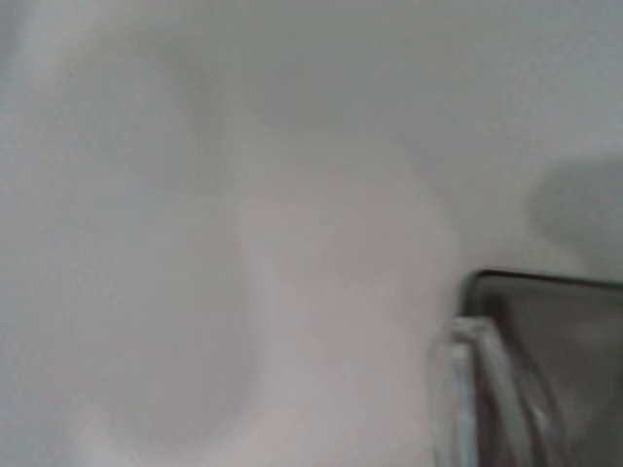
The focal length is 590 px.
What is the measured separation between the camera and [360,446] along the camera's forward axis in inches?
9.26

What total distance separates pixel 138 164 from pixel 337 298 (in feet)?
0.35

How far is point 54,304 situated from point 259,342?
90 millimetres

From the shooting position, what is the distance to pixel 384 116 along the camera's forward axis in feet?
0.85

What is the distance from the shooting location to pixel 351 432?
23.6 cm

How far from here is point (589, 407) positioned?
0.23 meters

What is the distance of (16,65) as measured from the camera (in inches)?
10.91

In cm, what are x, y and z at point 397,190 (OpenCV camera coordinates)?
(3.4, -2.0, 25.2)

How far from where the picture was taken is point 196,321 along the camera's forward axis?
0.25 meters

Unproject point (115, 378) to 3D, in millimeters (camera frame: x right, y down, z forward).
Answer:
(-85, 60, 248)

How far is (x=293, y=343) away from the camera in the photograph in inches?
9.63

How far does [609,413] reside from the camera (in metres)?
0.23

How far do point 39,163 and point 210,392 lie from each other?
5.06 inches

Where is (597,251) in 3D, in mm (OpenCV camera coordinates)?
(113, 6, 240)

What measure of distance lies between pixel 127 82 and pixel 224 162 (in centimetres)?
6.0

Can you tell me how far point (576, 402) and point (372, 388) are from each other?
80 mm

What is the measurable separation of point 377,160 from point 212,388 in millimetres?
119

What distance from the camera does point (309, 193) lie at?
0.839 feet
